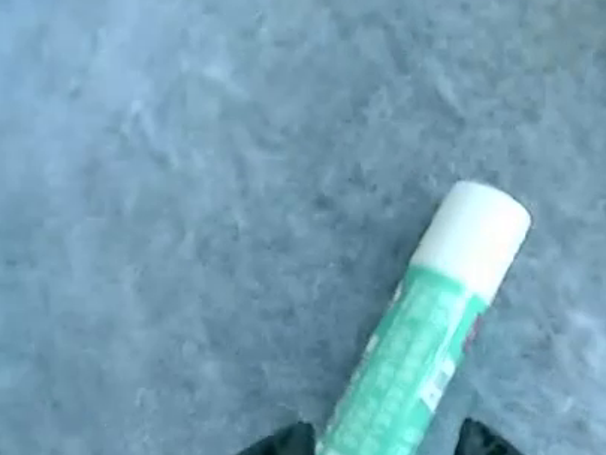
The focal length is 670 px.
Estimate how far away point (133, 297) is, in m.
0.17
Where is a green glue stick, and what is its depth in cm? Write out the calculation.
Pixel: (421, 346)
Opposite edges: (367, 344), (447, 385)
Span in pixels = √((447 − 367)² + (385 − 344)²) = 90 px
Real span ≈ 1.9 cm
Distance = focal length × real span / span in pixels = 670 × 1.9 / 90 = 14.1 cm
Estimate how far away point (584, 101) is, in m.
0.17
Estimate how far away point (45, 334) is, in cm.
16.5
